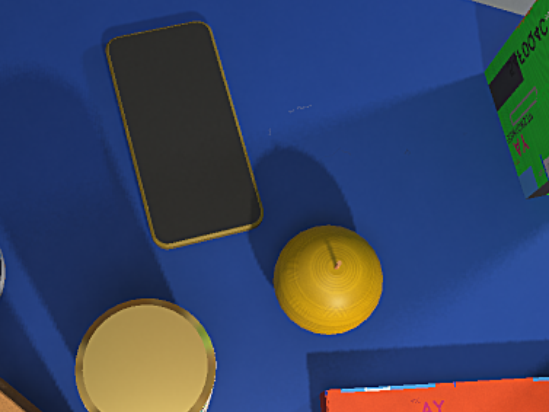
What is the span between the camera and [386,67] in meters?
0.579

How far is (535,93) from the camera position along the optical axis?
520 mm

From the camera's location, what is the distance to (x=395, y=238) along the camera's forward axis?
1.769 ft

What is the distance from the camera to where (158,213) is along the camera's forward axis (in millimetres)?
520

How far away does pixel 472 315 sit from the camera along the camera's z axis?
1.731ft

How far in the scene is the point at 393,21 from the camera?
591mm

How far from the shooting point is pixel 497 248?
0.544 metres

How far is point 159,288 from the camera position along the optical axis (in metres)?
0.513
